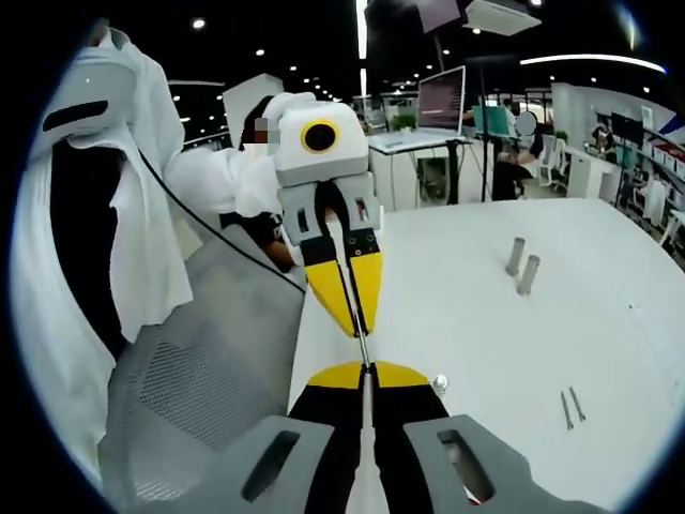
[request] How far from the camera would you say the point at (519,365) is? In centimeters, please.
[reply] 19.6
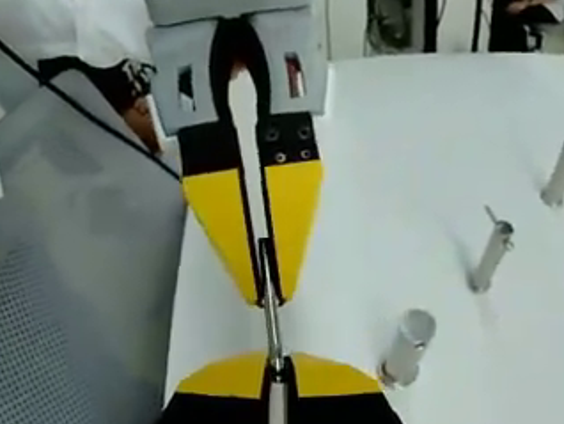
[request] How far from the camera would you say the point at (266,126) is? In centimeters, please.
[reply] 13.7
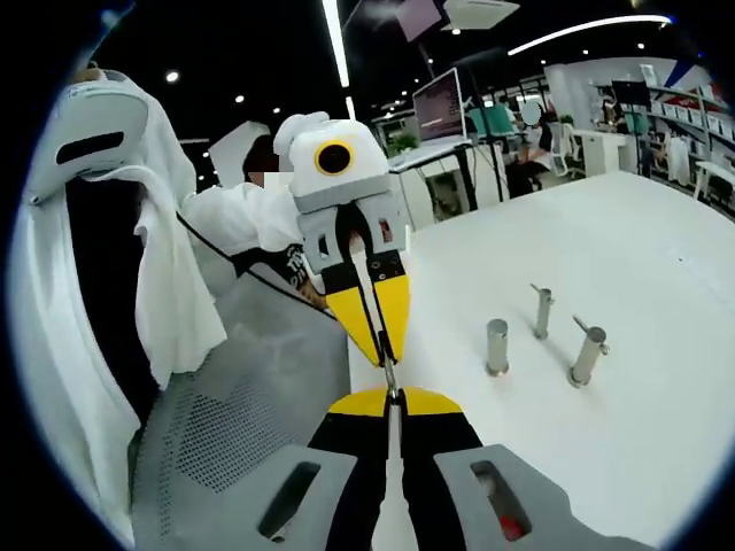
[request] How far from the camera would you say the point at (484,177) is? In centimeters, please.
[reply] 190.8
